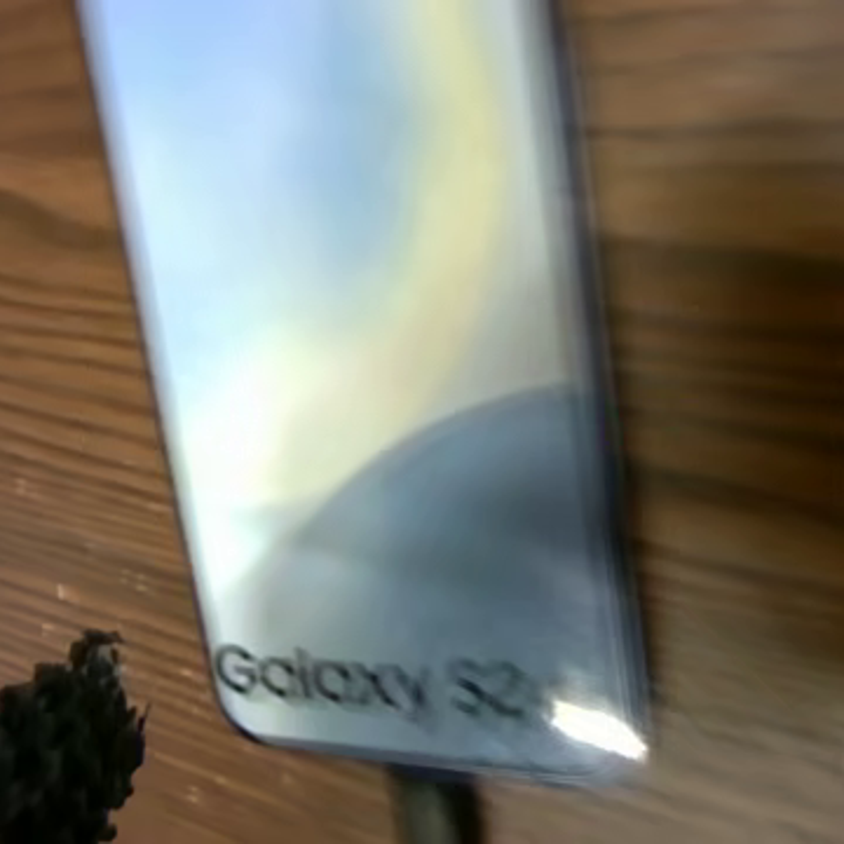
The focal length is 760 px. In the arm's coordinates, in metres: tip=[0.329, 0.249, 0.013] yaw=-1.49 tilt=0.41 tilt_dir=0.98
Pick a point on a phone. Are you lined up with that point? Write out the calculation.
Phone: at (338, 130)
Going straight down, the gripper lands at: (558, 642)
Gap right in the picture ≈ -0.032 m
Gap up in the picture ≈ 0.072 m
Picture right, in the arm's axes = (cos(yaw), sin(yaw)) = (cos(-1.49), sin(-1.49)) = (0.081, -0.997)
Picture up, in the arm's axes = (-sin(yaw), cos(yaw)) = (0.997, 0.081)
Move = gap right · picture right + gap up · picture up = -0.032 · (0.081, -0.997) + 0.072 · (0.997, 0.081) = (0.069, 0.038) m
Target = tip + move = (0.329, 0.249) + (0.069, 0.038) = (0.398, 0.287) m
Distance to move = √(0.069² + 0.038²) = 0.079 m
Lined up (within 0.02 m)? 0.079 ≥ 0.02, so no
